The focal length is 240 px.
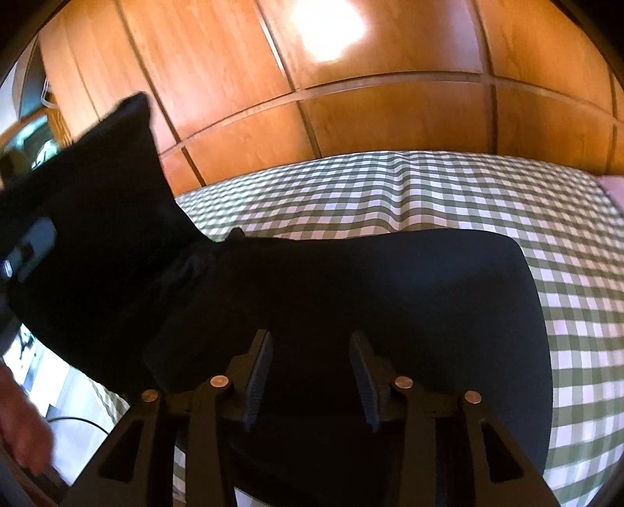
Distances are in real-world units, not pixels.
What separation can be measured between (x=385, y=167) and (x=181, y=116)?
544 millimetres

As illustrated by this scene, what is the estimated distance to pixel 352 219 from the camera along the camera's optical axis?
280 mm

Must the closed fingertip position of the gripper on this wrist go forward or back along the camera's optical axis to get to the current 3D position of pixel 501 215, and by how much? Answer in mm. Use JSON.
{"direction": "forward", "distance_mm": 88}

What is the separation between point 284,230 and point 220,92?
1.364 feet

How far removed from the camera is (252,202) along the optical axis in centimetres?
40.7

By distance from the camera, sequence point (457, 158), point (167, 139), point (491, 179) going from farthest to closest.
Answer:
point (167, 139) > point (457, 158) > point (491, 179)

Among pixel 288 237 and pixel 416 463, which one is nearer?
pixel 416 463

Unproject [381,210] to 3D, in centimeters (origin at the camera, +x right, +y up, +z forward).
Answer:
(8.5, 7.1, 27.8)

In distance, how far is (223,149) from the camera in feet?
1.782

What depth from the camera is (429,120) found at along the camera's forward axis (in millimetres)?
357

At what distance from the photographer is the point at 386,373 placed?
0.272 feet

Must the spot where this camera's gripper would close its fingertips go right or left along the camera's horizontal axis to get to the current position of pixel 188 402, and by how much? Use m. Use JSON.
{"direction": "left", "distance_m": 0.044}

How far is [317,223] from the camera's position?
11.54 inches

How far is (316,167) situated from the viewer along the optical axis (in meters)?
0.435

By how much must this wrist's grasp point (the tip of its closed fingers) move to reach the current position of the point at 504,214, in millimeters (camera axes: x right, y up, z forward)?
(234, 103, 87)

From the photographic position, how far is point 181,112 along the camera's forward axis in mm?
472

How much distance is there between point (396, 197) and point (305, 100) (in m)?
0.300

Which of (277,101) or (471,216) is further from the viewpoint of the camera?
(277,101)

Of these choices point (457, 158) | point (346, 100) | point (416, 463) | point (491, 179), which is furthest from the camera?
point (346, 100)

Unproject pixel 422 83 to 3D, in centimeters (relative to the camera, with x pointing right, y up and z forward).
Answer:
(20.2, 33.7, 30.6)

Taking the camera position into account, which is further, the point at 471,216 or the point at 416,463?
the point at 471,216

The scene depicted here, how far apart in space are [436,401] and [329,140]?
50.8cm

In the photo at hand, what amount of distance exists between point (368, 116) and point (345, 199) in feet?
0.755

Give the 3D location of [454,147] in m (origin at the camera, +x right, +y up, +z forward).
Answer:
(0.288, 0.245, 0.377)

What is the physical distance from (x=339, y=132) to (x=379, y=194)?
23.0 cm

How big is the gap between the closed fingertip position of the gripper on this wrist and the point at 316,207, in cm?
22.8

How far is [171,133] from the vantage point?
53.0 centimetres
